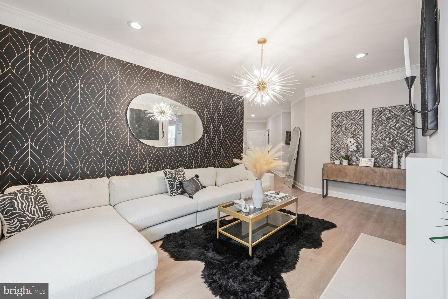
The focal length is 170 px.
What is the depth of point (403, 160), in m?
3.229
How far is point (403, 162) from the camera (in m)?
3.229
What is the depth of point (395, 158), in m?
3.307
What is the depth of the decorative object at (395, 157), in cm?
334.9
